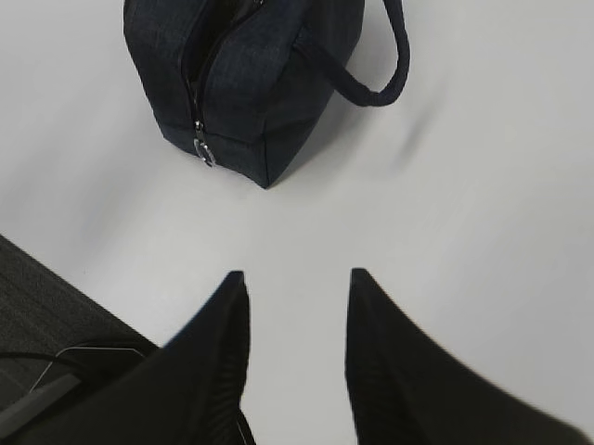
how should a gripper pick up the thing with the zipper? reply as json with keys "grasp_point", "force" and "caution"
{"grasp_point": "the looped fabric handle", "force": "gentle but firm", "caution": "the fabric is soft and may sag or swing when lifted, and avoid snagging the zipper pull"}
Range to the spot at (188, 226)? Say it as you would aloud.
forty-five centimetres
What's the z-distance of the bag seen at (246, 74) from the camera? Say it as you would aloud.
thirty-one centimetres
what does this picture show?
it shows a dark navy zippered bag on a white surface, with the black fingers of a gripper pointing toward it from below.
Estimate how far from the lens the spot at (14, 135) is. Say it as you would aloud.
forty-nine centimetres
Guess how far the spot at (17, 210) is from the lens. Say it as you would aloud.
forty-six centimetres
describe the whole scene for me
a dark navy fabric bag with a zipper and a looped handle sits on a plain white surface, partly cut off by the top of the photo. two black gripper fingers reach in from the bottom edge, and the rest of the surface is mostly empty. in the lower left corner there's a dark grey area past the edge of the surface, with something black and cable-like in front of it.
